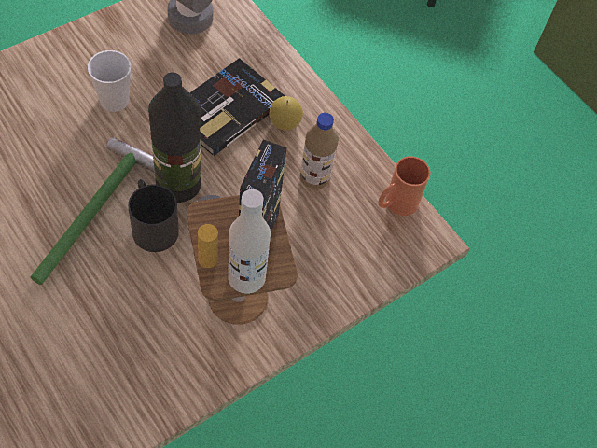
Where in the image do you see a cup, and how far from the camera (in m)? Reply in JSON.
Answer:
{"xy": [109, 72], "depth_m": 1.766}

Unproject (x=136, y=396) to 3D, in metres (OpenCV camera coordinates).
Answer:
(-0.274, 0.291, 1.480)

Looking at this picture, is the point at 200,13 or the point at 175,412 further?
the point at 200,13

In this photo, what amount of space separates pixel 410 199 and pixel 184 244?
436 millimetres

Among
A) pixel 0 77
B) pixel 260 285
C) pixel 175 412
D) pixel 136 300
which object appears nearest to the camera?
pixel 260 285

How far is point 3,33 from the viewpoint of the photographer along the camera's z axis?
2.82m

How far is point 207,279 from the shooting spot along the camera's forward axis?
4.523 feet

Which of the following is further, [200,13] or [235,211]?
[200,13]

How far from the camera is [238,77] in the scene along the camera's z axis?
182.9 centimetres

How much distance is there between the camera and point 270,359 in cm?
153.3

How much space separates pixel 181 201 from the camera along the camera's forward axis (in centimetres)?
168.0

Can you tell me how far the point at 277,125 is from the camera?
176.1 cm

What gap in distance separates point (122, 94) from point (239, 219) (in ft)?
2.04

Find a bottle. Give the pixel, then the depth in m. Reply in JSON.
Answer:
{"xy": [176, 138], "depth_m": 1.506}

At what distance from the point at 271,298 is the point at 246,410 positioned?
0.74 meters

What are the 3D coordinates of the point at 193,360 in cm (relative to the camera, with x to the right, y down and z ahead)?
(-18.3, 23.8, 152.1)

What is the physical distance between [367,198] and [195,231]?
0.43 m

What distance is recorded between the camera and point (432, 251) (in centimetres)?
167.4

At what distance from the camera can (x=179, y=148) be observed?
1.53 m
